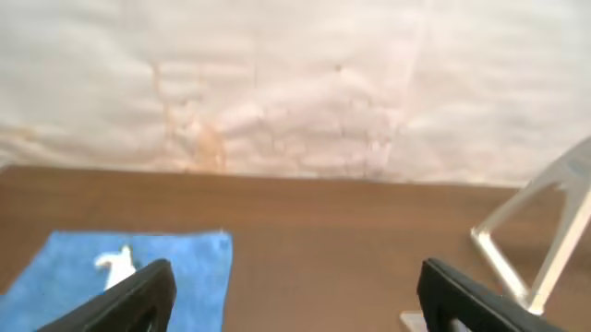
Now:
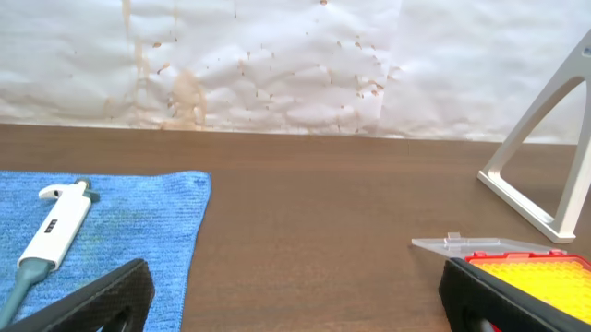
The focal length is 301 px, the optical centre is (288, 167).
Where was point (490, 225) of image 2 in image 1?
hidden
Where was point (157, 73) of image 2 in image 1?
[183, 128]
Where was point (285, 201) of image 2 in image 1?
[297, 265]
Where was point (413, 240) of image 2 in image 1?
[402, 314]
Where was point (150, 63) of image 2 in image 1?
[176, 119]
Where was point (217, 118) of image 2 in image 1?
[236, 164]
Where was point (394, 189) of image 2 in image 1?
[392, 250]
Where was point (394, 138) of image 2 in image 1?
[399, 183]
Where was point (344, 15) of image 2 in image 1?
[358, 79]
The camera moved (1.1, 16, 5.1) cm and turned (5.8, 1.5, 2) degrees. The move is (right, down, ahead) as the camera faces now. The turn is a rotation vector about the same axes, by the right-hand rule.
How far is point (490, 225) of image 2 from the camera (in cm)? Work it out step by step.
Same point in image 1: hidden, so can't triangulate
Depth by eye ≈ 40.6 cm
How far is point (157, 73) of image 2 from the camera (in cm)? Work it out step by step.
Same point in image 1: (183, 128)
Lens distortion: small
With the camera's turn undone = (183, 128) rotated by (-5.8, -1.5, -2) degrees = (174, 162)
Disparity in y = 162 − 73 = 89 px
Pixels from centre = 162 − 167 = -5 px
Depth = (focal length × move down − pixels from centre × move ahead) ÷ disparity = (301 × 16 − (-5) × 5.1) ÷ 89 = (4816 − (-25.5)) ÷ 89 = 4841.5 ÷ 89 = 54.4 cm
